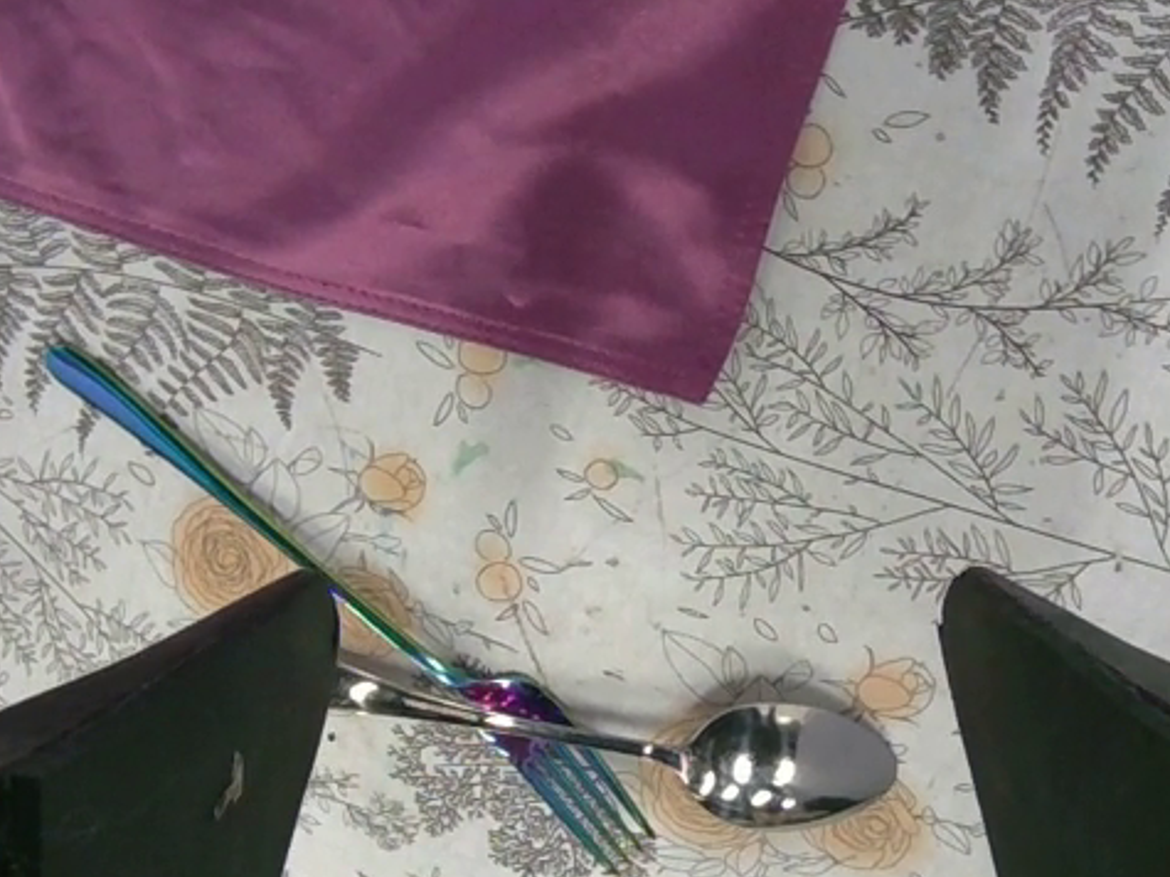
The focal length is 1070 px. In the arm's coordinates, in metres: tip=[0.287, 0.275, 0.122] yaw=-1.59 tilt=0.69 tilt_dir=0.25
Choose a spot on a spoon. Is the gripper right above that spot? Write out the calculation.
Spoon: pixel (782, 764)
Spot straight below the gripper: (750, 438)
Offset right in the picture ≈ 0.010 m
Offset up in the picture ≈ -0.082 m
Picture right, in the arm's axes = (cos(yaw), sin(yaw)) = (cos(-1.59), sin(-1.59)) = (-0.019, -1.000)
Picture up, in the arm's axes = (-sin(yaw), cos(yaw)) = (1.000, -0.019)
Move = offset right · picture right + offset up · picture up = 0.010 · (-0.019, -1.000) + (-0.082) · (1.000, -0.019) = (-0.082, -0.008) m
Target = tip + move = (0.287, 0.275) + (-0.082, -0.008) = (0.205, 0.267) m
Length of the move = √((-0.082)² + (-0.008)²) = 0.082 m
Lined up (within 0.02 m)? 0.082 ≥ 0.02, so no
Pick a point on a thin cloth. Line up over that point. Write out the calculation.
Thin cloth: pixel (405, 82)
Spot straight below the gripper: (750, 438)
Offset right in the picture ≈ -0.085 m
Offset up in the picture ≈ 0.086 m
Picture right, in the arm's axes = (cos(yaw), sin(yaw)) = (cos(-1.59), sin(-1.59)) = (-0.019, -1.000)
Picture up, in the arm's axes = (-sin(yaw), cos(yaw)) = (1.000, -0.019)
Move = offset right · picture right + offset up · picture up = -0.085 · (-0.019, -1.000) + 0.086 · (1.000, -0.019) = (0.088, 0.083) m
Target = tip + move = (0.287, 0.275) + (0.088, 0.083) = (0.375, 0.358) m
Length of the move = √(0.088² + 0.083²) = 0.121 m
Lined up before the move (within 0.02 m)? 0.121 ≥ 0.02, so no
